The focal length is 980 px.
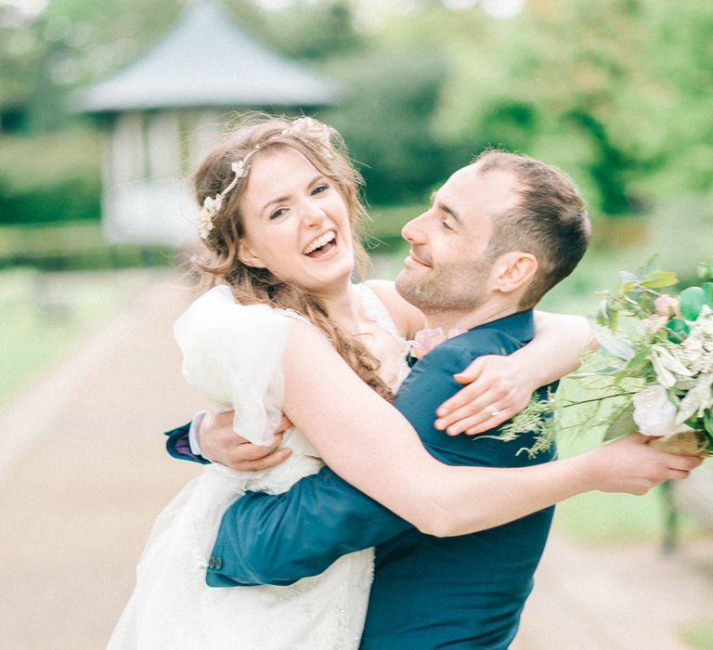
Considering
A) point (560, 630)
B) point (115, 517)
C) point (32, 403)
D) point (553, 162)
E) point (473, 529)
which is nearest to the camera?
point (473, 529)

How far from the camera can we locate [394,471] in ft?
6.79

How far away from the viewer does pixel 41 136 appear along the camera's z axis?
115ft

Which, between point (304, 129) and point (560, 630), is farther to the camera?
point (560, 630)

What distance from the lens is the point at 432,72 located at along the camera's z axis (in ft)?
100.0

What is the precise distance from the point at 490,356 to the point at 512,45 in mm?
16688

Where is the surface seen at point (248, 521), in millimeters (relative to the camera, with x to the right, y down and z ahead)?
(-253, 460, 2283)

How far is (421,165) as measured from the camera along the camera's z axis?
30.6m

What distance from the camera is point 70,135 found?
33.1 m

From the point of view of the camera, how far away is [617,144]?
17.0m

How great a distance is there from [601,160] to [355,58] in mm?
17640

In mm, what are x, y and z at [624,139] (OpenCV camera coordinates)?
(4470, -3091, 16281)

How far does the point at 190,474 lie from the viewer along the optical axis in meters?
8.10

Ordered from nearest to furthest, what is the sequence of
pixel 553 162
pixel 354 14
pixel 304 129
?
pixel 304 129 → pixel 553 162 → pixel 354 14

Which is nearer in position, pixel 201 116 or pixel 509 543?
pixel 509 543

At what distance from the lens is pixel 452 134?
84.5ft

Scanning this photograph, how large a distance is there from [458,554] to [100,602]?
4.05m

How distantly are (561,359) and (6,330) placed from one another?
1543 centimetres

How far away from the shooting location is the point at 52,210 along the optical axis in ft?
104

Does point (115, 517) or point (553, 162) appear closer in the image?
point (115, 517)

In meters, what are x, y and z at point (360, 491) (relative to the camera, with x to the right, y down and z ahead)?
(0.01, 0.36, 2.13)

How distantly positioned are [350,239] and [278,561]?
3.11ft

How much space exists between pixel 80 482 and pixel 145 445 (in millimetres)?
1101
